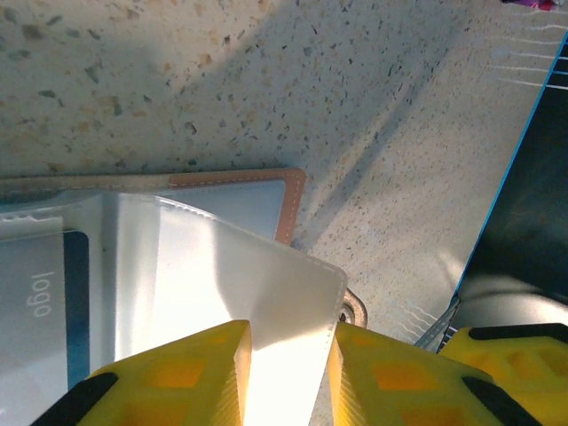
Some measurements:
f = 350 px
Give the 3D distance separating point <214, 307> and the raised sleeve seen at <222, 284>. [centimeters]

0.8 centimeters

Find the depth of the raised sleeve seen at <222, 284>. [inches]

3.9 inches

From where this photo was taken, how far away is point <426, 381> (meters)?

0.065 meters

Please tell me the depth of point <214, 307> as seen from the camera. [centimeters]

10.1 centimeters

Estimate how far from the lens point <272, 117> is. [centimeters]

12.3 centimeters

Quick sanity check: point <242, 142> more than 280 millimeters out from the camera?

No

